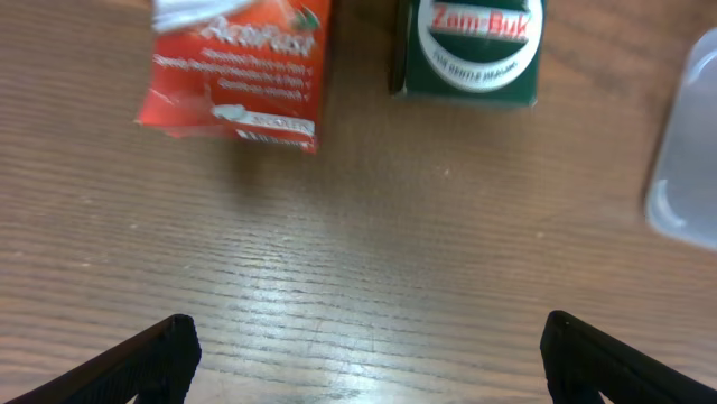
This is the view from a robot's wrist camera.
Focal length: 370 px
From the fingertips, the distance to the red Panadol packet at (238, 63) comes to 10.5 centimeters.
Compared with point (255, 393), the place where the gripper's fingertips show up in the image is higher.
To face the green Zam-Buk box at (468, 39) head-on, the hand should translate 4.7 centimeters right and 6.6 centimeters up.
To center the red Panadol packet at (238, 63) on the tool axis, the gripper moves 4.6 centimeters left and 5.9 centimeters up.
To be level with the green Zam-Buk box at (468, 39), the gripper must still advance 10.0 centimeters.
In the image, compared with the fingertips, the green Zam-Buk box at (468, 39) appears higher.
